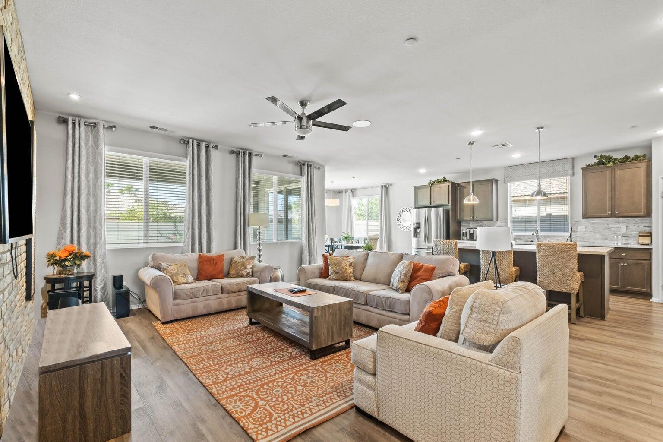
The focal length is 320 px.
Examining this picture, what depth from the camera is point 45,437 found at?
1656mm

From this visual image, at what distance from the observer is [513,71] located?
300 cm

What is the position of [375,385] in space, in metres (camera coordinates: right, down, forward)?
(0.27, 1.03, 2.00)

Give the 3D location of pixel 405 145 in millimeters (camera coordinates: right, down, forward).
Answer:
(1318, -1348, 5711)

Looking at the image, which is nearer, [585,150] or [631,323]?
[631,323]

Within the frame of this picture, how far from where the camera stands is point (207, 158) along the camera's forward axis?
18.1 ft

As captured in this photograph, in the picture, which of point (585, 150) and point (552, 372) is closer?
point (552, 372)

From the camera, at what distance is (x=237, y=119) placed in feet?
14.3

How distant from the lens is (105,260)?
177 inches

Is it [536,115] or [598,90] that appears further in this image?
[536,115]

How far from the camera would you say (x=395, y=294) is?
3738 millimetres

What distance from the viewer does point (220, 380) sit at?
2572 mm

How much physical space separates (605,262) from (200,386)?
5185 millimetres

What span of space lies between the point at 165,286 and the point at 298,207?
3609mm

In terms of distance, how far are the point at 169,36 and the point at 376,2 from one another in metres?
1.59

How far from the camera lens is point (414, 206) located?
935 cm

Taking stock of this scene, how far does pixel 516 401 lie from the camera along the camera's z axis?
140 centimetres

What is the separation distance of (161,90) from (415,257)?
3.59 m

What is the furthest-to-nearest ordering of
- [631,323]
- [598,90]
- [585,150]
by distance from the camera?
[585,150] → [631,323] → [598,90]

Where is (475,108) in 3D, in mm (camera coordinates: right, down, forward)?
(1773, -1381, 3939)

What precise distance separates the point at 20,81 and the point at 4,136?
1.61m

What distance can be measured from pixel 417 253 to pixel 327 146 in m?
4.53

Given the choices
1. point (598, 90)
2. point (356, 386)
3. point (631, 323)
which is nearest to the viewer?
point (356, 386)
